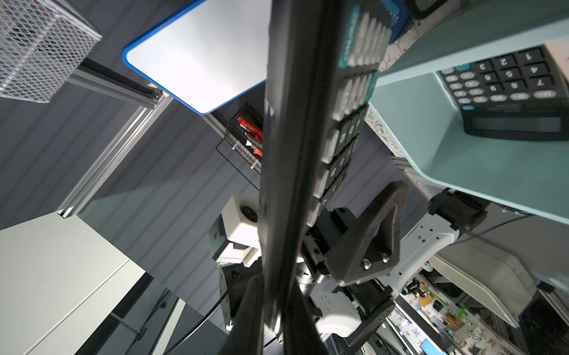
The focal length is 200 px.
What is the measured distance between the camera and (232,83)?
0.398m

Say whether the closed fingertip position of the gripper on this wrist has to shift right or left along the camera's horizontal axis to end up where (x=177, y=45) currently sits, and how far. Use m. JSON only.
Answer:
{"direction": "left", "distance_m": 0.139}

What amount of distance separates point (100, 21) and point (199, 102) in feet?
0.669

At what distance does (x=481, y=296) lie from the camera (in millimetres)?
647

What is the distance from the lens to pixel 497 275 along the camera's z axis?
58.9cm

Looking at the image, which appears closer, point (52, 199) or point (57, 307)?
point (52, 199)

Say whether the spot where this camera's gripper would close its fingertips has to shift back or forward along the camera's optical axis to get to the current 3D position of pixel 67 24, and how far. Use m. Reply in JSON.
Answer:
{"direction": "forward", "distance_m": 0.108}

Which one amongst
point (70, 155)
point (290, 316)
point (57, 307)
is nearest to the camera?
point (290, 316)

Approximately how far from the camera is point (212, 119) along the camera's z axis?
668mm

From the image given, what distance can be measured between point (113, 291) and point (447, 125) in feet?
7.353

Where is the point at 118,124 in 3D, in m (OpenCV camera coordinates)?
(-0.478, -0.139, 0.607)

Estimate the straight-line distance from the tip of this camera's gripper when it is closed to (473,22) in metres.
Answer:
0.287

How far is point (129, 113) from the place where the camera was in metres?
0.607

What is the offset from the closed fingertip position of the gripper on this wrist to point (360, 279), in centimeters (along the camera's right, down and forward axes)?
(6.7, 2.8, 6.3)

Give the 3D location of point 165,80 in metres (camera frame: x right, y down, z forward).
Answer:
(-0.180, -0.142, 0.326)

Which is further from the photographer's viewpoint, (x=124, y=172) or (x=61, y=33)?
(x=124, y=172)

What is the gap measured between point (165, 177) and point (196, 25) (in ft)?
1.784

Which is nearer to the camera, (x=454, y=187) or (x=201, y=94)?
(x=454, y=187)

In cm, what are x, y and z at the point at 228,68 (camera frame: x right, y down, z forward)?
(-8.4, -17.7, 35.9)

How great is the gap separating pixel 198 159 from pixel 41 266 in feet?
4.947

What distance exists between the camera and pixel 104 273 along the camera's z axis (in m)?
1.589

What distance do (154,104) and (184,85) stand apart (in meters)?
0.358

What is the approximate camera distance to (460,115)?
33.3cm

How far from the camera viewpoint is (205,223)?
72.7cm

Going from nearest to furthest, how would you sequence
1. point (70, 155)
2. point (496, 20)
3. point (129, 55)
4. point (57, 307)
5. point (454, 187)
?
point (496, 20)
point (129, 55)
point (454, 187)
point (70, 155)
point (57, 307)

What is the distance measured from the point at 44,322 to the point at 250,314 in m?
1.954

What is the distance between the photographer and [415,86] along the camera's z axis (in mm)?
310
